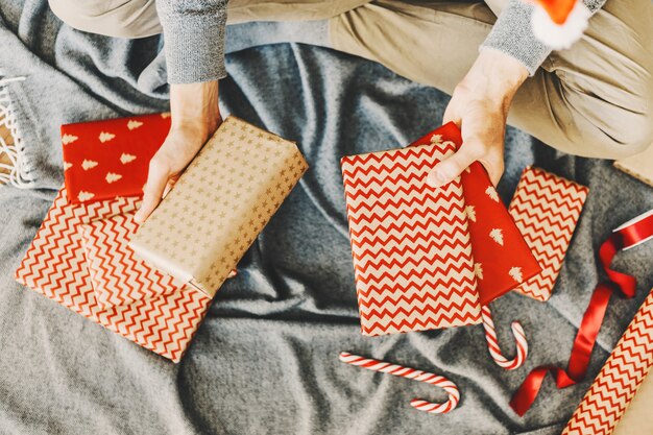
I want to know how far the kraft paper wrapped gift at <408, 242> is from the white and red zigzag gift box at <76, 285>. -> Approximately 0.406 metres.
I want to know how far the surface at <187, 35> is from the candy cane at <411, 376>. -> Approximately 0.484 metres.
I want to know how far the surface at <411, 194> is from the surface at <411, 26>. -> Approximately 0.229 metres.
